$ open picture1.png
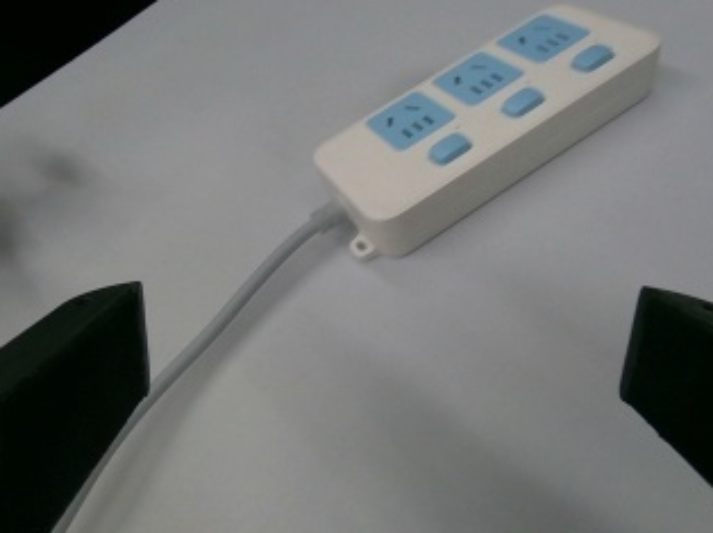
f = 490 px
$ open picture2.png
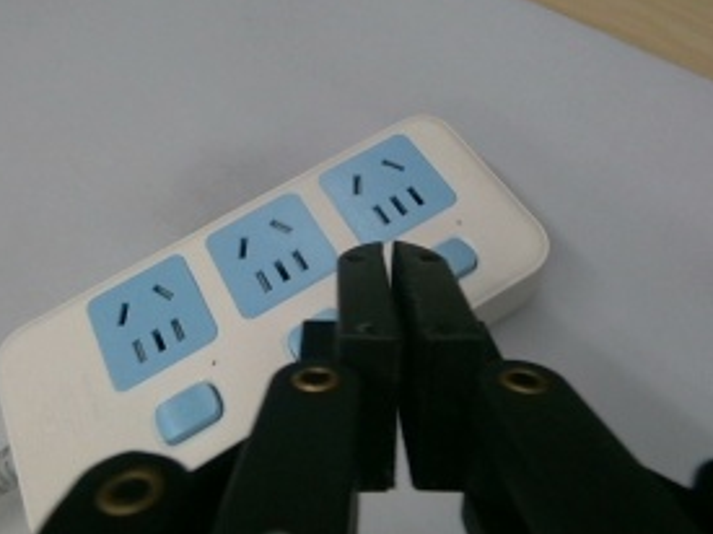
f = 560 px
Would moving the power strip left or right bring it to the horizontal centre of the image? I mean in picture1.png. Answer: left
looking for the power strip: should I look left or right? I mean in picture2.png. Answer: left
